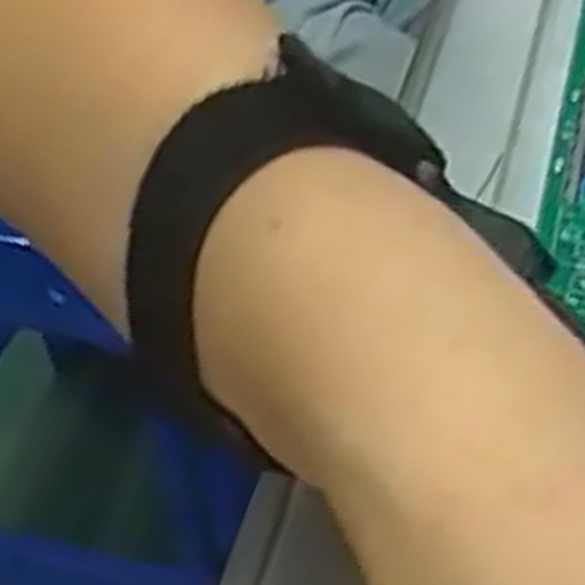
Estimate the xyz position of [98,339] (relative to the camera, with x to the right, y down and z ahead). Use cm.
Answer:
(-12.1, 3.0, 79.6)

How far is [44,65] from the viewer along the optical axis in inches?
9.08

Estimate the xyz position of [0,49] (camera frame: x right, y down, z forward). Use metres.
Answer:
(-0.054, -0.045, 0.239)

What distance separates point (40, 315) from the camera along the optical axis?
0.801 metres

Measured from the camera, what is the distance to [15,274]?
78.8cm

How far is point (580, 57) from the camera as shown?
0.400m

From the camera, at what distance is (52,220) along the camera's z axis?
24.9cm

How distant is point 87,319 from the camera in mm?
795

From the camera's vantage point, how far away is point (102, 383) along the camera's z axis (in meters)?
1.298

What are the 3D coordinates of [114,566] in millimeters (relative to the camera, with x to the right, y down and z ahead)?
(-130, 202, 929)

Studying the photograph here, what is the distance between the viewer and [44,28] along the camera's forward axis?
0.757ft

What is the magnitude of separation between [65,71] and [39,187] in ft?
0.086

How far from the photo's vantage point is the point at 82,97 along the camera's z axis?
0.222 m
